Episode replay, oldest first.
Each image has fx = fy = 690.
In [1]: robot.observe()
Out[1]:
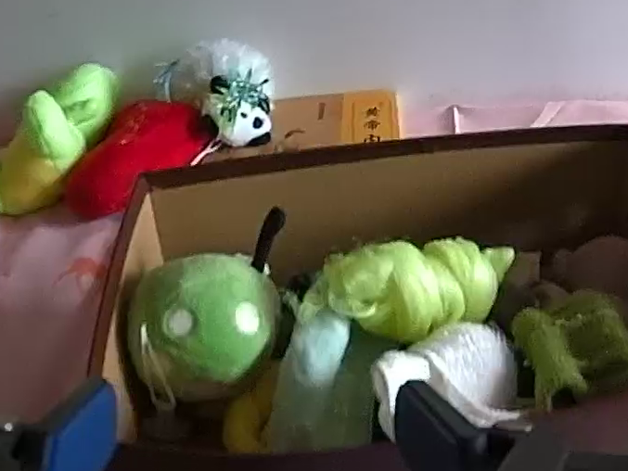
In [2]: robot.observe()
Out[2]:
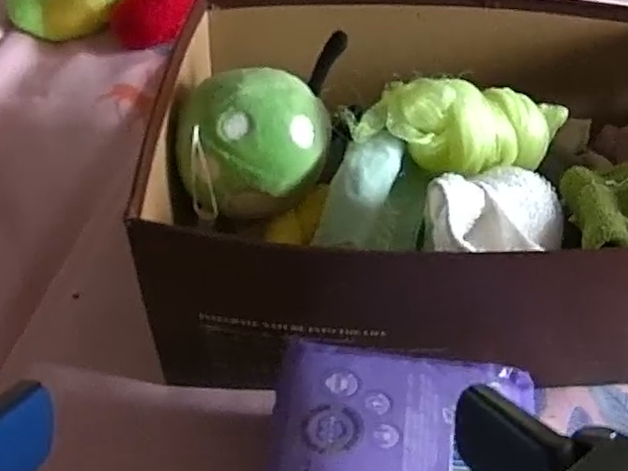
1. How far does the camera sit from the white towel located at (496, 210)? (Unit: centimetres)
approx. 28.3 cm
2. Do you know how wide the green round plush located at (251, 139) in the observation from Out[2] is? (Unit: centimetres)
approx. 7.3 cm
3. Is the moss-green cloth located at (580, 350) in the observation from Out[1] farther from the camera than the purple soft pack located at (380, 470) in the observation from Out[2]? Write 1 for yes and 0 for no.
1
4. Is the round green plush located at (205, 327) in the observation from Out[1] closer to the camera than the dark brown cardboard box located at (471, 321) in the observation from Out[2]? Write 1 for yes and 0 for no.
0
